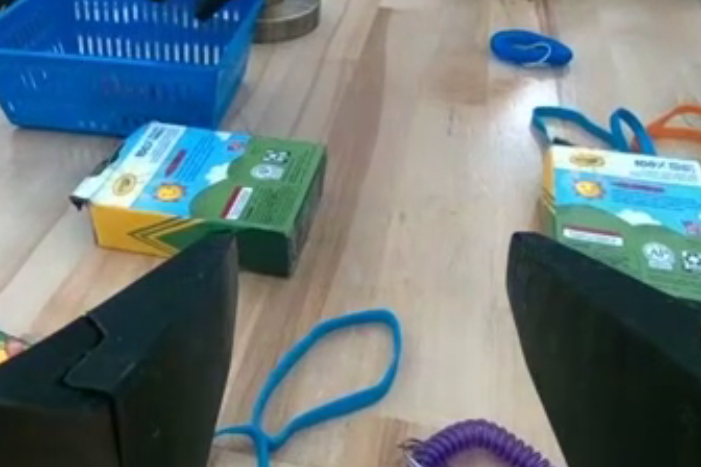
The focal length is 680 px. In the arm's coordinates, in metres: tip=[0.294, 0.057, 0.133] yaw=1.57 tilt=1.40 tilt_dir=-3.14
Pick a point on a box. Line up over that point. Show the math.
Box: at (192, 184)
Going straight down, the gripper lands: below the image
Gap right in the image ≈ -0.072 m
Gap up in the image ≈ 0.183 m
Image right, in the arm's axes = (cos(yaw), sin(yaw)) = (cos(1.57), sin(1.57)) = (0.001, 1.000)
Image up, in the arm's axes = (-sin(yaw), cos(yaw)) = (-1.000, 0.001)
Move = gap right × image right + gap up × image up = -0.072 × (0.001, 1.000) + 0.183 × (-1.000, 0.001) = (-0.183, -0.072) m
New position = tip + move = (0.294, 0.057) + (-0.183, -0.072) = (0.111, -0.015) m
Length of the move = √((-0.183)² + (-0.072)²) = 0.197 m
Lined up to begin with (within 0.02 m)? 0.197 ≥ 0.02, so no
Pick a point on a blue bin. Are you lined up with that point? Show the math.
Blue bin: at (99, 61)
Going straight down, the gripper lands: below the image
Gap right in the image ≈ -0.128 m
Gap up in the image ≈ 0.247 m
Image right, in the arm's axes = (cos(yaw), sin(yaw)) = (cos(1.57), sin(1.57)) = (0.001, 1.000)
Image up, in the arm's axes = (-sin(yaw), cos(yaw)) = (-1.000, 0.001)
Move = gap right × image right + gap up × image up = -0.128 × (0.001, 1.000) + 0.247 × (-1.000, 0.001) = (-0.247, -0.128) m
New position = tip + move = (0.294, 0.057) + (-0.247, -0.128) = (0.047, -0.071) m
Length of the move = √((-0.247)² + (-0.128)²) = 0.278 m
Lined up (within 0.02 m)? 0.278 ≥ 0.02, so no
